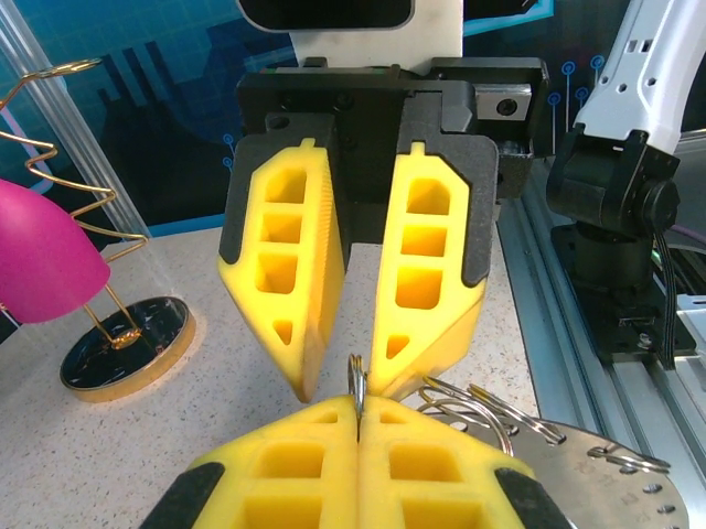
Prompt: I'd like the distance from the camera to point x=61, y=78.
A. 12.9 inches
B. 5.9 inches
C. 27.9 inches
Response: C

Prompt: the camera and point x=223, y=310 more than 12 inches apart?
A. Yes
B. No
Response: A

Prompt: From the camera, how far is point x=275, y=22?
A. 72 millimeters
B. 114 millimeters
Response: B

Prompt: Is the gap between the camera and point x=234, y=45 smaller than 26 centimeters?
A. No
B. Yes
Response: A

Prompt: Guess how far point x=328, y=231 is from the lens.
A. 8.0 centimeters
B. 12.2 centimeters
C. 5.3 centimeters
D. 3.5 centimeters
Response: B

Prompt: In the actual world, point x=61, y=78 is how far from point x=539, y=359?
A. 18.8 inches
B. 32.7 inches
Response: B

